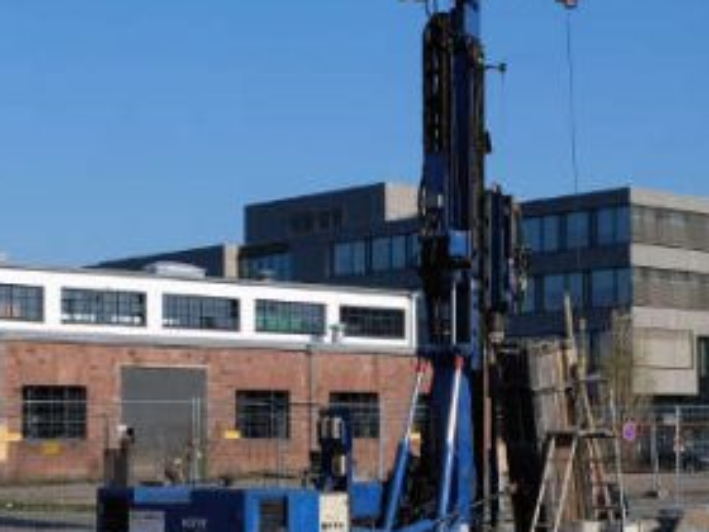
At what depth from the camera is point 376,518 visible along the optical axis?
15601 millimetres

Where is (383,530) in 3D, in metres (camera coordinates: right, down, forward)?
(0.27, 2.49, 15.23)

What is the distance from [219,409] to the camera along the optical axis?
50870 millimetres

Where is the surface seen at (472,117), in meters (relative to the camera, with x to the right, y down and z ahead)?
(1.15, -1.44, 16.00)

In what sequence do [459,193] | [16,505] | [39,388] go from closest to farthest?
[459,193] < [16,505] < [39,388]

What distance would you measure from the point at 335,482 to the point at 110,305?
153 feet

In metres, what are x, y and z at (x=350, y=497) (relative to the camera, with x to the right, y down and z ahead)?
(-0.04, 2.17, 15.14)

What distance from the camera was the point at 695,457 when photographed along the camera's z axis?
151ft

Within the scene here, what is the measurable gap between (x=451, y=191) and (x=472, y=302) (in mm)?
1112

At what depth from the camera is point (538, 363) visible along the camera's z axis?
52.1 feet

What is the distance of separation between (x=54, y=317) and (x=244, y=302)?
8.00 meters

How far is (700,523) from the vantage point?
16.0 meters

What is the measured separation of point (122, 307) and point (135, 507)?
46.7 m

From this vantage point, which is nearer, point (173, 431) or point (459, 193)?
point (459, 193)

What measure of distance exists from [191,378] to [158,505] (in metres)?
36.6

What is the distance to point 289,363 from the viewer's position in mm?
53911

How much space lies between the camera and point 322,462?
15.5 m

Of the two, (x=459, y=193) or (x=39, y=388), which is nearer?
(x=459, y=193)

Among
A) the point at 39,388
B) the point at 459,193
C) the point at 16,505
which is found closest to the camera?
the point at 459,193

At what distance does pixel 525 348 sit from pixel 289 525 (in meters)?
3.43

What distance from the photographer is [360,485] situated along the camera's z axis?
1596 cm

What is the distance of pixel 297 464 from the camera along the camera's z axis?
37.3 m
